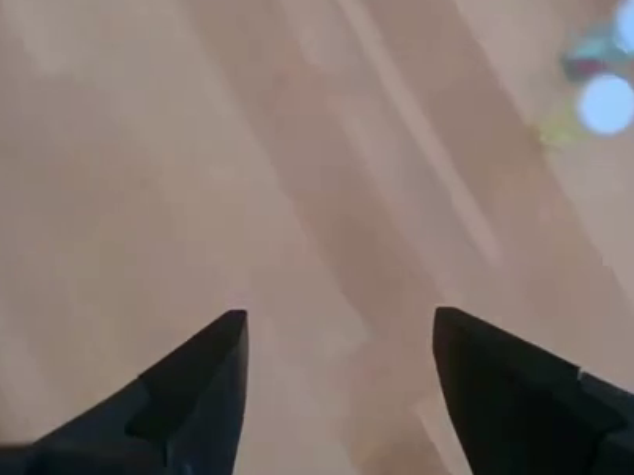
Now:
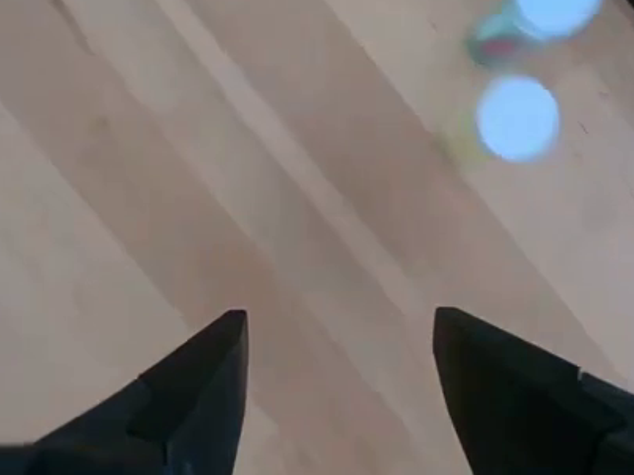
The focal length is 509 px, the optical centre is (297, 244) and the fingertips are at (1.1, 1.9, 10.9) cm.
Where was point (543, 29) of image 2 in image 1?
[631, 43]
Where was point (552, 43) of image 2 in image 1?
out of view
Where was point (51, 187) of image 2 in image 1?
[231, 127]
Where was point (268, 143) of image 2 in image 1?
[405, 117]
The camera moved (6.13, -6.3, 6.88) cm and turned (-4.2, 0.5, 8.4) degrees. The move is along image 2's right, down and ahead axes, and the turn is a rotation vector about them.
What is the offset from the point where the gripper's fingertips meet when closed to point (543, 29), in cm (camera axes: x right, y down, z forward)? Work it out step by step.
Match in image 1: (631, 43)
Lens distortion: small
With the camera's turn undone = (631, 43) rotated by (4.2, -0.5, -8.4) degrees = (600, -49)
Disparity in y = -49 - 29 = -78 px
Pixels from centre = -49 - 244 = -293 px
Depth = (focal length · move down - pixels from centre · move ahead) / disparity = (509 · (-6.3) - (-293) · 6.88) / (-78) = (-3206.7 - (-2015.84)) / (-78) = -1190.86 / (-78) = 15.3 cm
Right of the camera ≈ 7.5 cm
Down from the camera ≈ -6.6 cm
Offset = (right, down, depth) - fingertips = (7.5, -6.6, 15.3) - (1.1, 1.9, 10.9) = (6.4, -8.5, 4.4) cm
Would closing now pinch that exact spot? no
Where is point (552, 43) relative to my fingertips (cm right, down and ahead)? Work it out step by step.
Match in image 1: out of view, so can't triangulate
Estimated depth ≈ 21.8 cm
Right of the camera ≈ 11.1 cm
Down from the camera ≈ -8.7 cm
Offset = (right, down, depth) - fingertips = (11.1, -8.7, 21.8) - (1.1, 1.9, 10.9) = (10.0, -10.6, 10.9) cm
Would closing now pinch that exact spot? no
